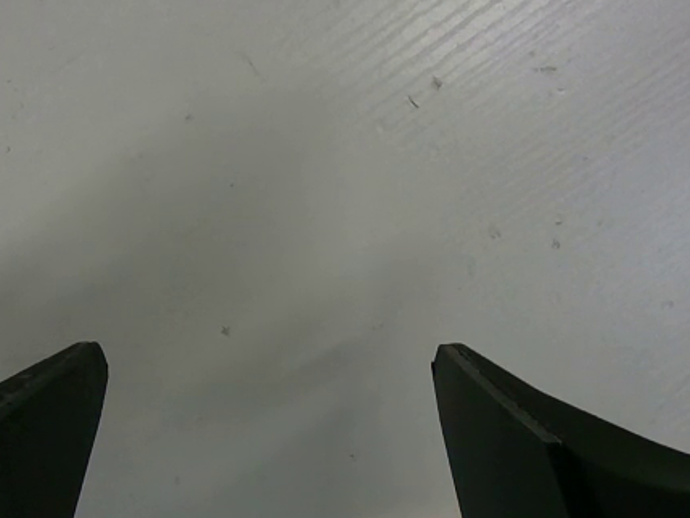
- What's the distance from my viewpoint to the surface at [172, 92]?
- about 17.5 centimetres
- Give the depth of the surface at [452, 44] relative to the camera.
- about 17.5 centimetres
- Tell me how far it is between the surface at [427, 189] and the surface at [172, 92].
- about 7.7 centimetres
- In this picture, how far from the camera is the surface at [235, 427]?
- about 19.6 centimetres
